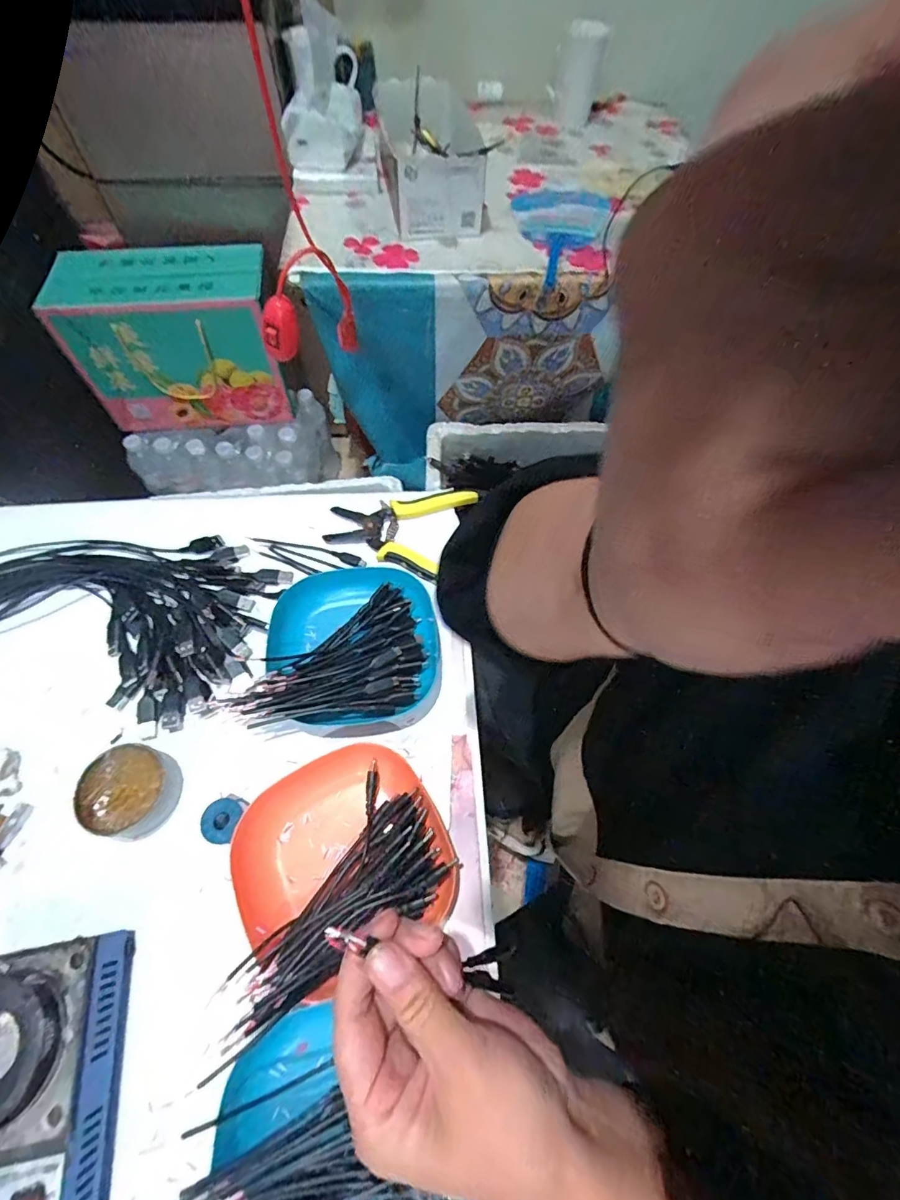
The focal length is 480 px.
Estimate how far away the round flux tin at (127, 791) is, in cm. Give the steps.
Endpoints: (74, 791), (181, 791)
True span ≈ 8.2 cm
Span in pixels = 181 − 74 = 107 px
Distance from the camera = focal length × true span / span in pixels = 480 × 8.2 / 107 = 36.8 cm
